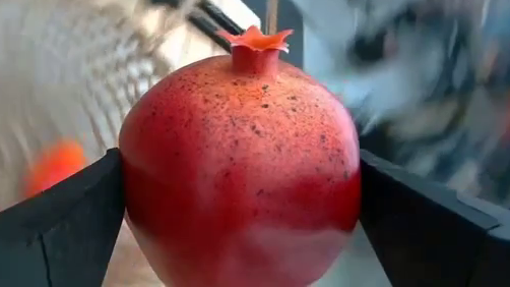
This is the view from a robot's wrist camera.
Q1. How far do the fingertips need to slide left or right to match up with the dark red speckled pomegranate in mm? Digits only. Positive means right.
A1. -4

